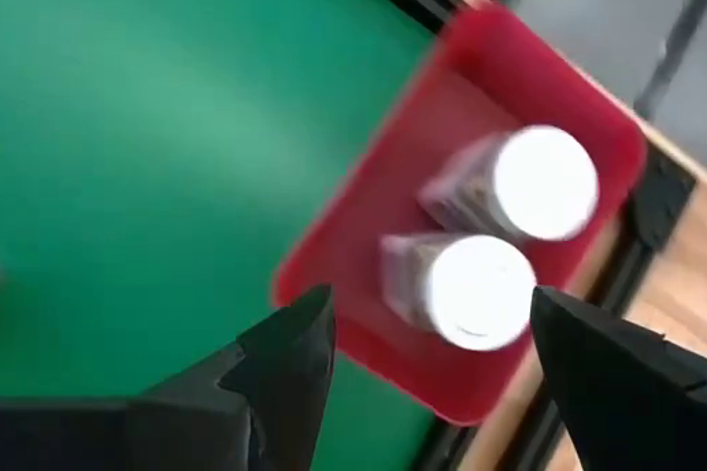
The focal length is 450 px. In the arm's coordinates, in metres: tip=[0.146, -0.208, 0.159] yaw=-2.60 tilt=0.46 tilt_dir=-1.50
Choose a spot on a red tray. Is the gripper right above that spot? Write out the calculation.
Red tray: at (361, 252)
Going straight down, the gripper lands at: (351, 271)
Error right in the image: about 0.006 m
Error up in the image: about 0.012 m
Image right, in the arm's axes = (cos(yaw), sin(yaw)) = (cos(-2.60), sin(-2.60)) = (-0.857, -0.516)
Image up, in the arm's axes = (-sin(yaw), cos(yaw)) = (0.516, -0.857)
Move = error right * image right + error up * image up = 0.006 * (-0.857, -0.516) + 0.012 * (0.516, -0.857) = (0.001, -0.013) m
Goal = tip + move = (0.146, -0.208) + (0.001, -0.013) = (0.147, -0.221) m
Length of the move = sqrt(0.001^2 + (-0.013)^2) = 0.013 m
Lined up (within 0.02 m)? 0.013 < 0.02, so yes
